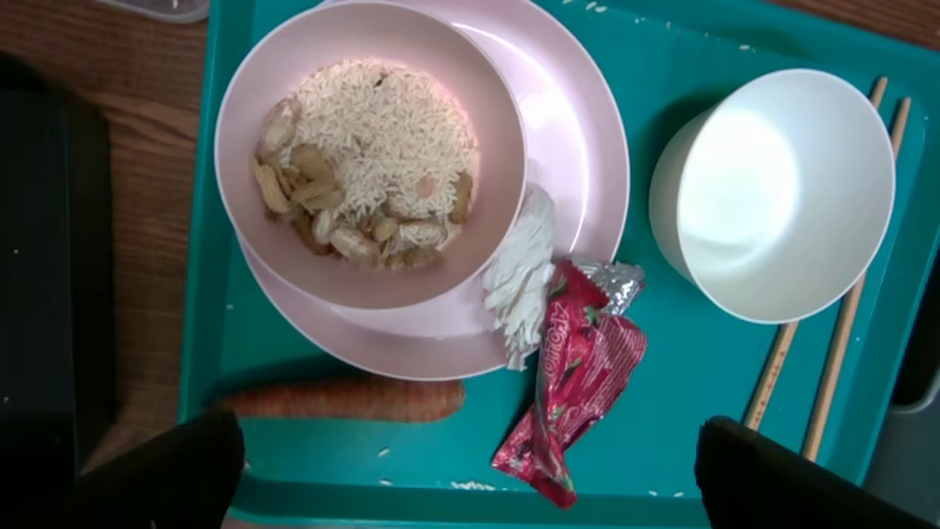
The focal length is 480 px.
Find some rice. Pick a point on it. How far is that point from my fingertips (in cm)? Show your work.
Where the fingertips would meet: at (466, 434), depth ≈ 9.5 cm
Rice: at (384, 119), depth ≈ 21.4 cm
Ahead = object depth - fingertip depth = 21.4 - 9.5 = 11.9 cm
Right of the fingertips ≈ -3.8 cm
Down from the fingertips ≈ -9.9 cm
Distance = sqrt(ahead^2 + right^2 + down^2) = sqrt(11.9^2 + (-3.8)^2 + (-9.9)^2) = 15.9 cm
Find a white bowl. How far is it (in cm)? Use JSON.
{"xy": [771, 190], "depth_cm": 27.1}
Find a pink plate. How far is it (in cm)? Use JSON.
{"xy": [432, 340], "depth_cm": 25.0}
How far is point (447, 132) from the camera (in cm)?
22.2
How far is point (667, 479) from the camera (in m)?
0.301
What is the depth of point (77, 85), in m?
0.210
